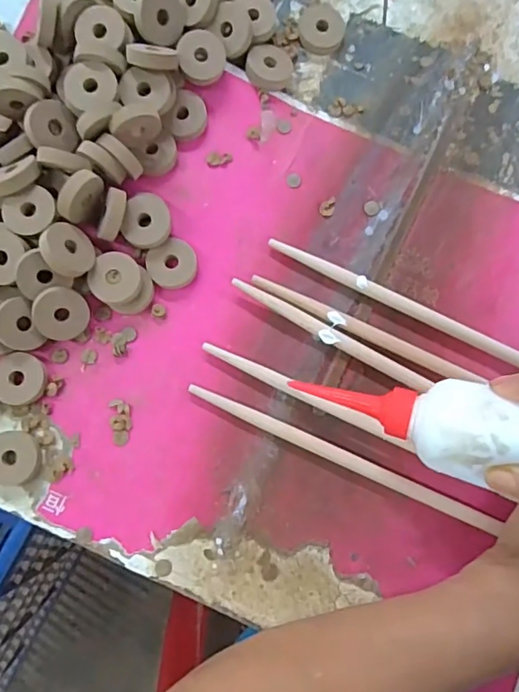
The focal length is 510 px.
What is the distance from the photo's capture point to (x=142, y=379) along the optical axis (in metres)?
0.353

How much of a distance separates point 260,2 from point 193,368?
0.910 ft

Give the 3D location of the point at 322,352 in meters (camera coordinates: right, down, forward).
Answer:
(0.044, 0.005, 0.360)

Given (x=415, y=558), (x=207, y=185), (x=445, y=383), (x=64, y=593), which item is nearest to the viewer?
(x=445, y=383)

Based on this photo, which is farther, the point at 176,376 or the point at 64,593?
the point at 64,593

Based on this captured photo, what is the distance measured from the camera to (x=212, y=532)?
1.112 ft

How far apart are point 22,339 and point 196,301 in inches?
4.69

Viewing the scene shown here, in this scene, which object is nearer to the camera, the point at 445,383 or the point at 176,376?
the point at 445,383

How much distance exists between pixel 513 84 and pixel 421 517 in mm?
337

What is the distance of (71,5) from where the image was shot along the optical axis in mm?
350

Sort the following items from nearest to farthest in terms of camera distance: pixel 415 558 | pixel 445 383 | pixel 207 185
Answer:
pixel 445 383 → pixel 415 558 → pixel 207 185

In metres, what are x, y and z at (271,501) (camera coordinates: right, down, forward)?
(0.008, 0.105, 0.344)

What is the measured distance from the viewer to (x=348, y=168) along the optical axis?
15.12 inches

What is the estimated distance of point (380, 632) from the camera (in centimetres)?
29.1

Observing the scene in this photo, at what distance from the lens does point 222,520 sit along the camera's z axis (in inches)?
13.39

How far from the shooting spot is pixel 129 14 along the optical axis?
358mm

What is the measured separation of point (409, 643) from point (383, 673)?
21mm

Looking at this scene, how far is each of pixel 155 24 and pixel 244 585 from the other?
0.389m

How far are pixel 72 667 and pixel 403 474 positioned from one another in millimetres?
885

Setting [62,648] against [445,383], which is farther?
[62,648]

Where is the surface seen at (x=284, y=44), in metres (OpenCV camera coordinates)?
(0.019, -0.232, 0.393)

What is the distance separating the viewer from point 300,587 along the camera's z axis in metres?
0.336

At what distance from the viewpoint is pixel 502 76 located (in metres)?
0.400
